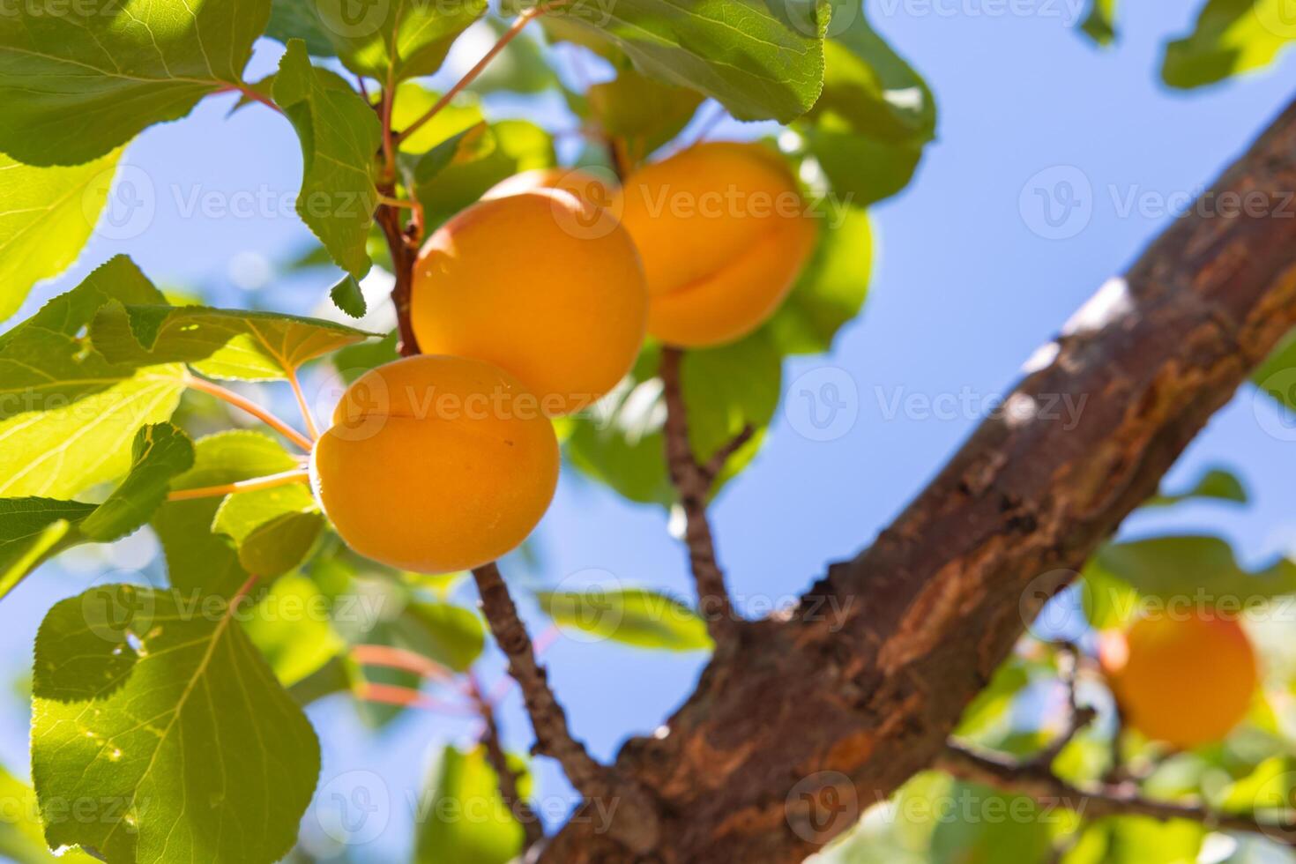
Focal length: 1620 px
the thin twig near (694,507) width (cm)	0.5
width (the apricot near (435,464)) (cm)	4.3
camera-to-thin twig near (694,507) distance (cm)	38.0
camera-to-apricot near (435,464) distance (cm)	28.1
